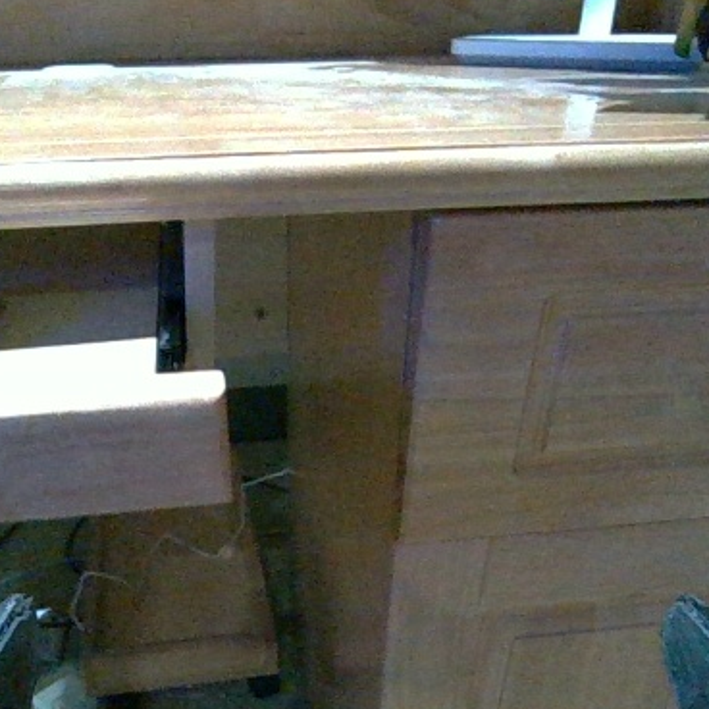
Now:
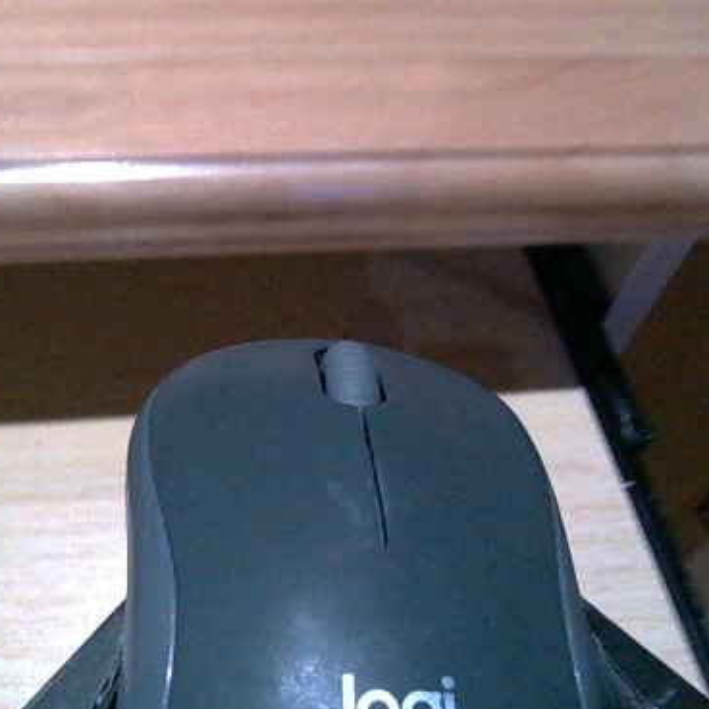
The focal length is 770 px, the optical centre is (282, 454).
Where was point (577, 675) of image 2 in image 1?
on the gripper
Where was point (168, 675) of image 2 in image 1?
moved
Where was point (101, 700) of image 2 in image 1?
on the gripper
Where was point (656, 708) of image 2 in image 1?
on the gripper
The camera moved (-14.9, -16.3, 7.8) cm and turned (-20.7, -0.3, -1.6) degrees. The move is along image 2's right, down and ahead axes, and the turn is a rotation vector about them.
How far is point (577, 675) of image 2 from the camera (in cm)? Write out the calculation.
In image 1: it moves with the camera, so can't triangulate
Estimated depth ≈ 8.2 cm
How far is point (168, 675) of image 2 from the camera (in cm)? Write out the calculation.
In image 1: it moved, so can't triangulate
Estimated depth ≈ 7.7 cm
